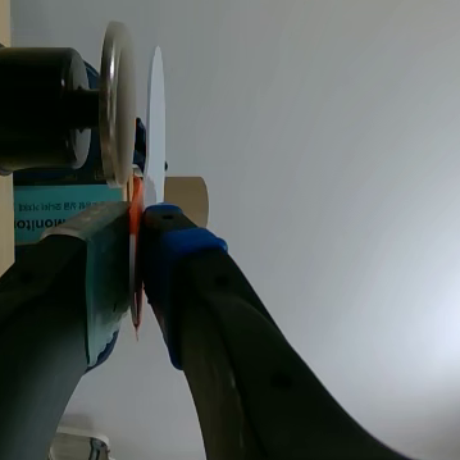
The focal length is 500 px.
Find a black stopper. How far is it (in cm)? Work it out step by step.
Location: (33, 103)
Edges: (31, 166), (40, 49)
Apparent size = √((40 - 31)² + (166 - 49)²) = 117 px
True size ≈ 3.4 cm
Distance from the camera = focal length × true size / apparent size = 500 × 3.4 / 117 = 14.5 cm
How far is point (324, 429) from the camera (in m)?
0.059
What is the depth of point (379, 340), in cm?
161.2
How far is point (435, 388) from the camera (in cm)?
184.6
